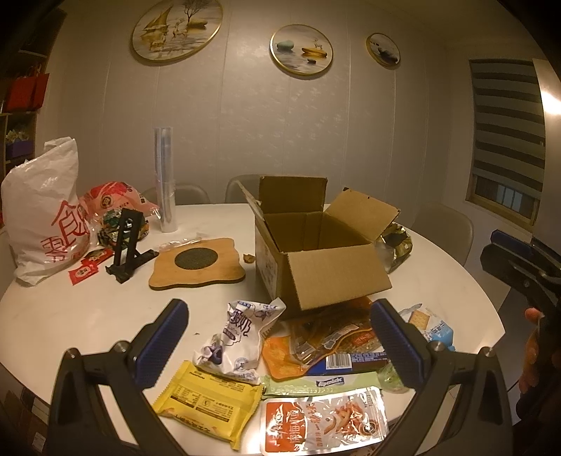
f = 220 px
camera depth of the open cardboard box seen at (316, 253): 260 millimeters
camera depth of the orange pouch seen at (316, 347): 231 millimeters
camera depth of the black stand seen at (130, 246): 355 millimeters
